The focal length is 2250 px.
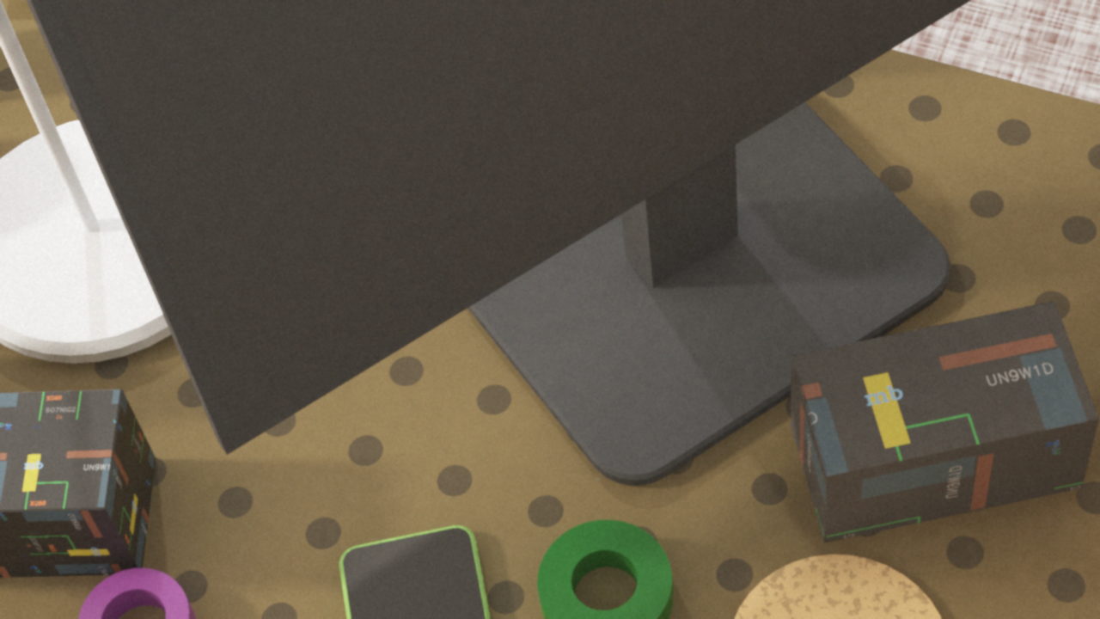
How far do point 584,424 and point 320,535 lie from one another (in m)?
0.143

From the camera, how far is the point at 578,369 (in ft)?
3.779

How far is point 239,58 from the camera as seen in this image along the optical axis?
842 millimetres

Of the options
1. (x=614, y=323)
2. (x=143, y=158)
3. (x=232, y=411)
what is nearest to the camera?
(x=143, y=158)

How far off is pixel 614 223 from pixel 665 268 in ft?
0.157

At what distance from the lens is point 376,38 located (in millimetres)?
881

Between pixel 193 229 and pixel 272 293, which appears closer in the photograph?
pixel 193 229

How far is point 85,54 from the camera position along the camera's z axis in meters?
0.793

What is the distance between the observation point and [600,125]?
1017 millimetres

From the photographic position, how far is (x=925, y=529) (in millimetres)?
1098

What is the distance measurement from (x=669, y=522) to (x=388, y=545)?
0.458ft

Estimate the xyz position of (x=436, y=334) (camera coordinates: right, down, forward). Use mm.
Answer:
(-59, 13, 1182)

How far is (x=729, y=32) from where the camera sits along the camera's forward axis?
1.025 meters

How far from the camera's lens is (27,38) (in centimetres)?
131.6

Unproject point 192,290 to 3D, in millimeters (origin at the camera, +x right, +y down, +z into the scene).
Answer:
(-147, -8, 927)

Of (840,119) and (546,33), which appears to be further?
(840,119)

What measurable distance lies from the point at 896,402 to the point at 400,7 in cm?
32.8

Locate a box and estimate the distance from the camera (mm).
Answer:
(941, 420), 1049 mm
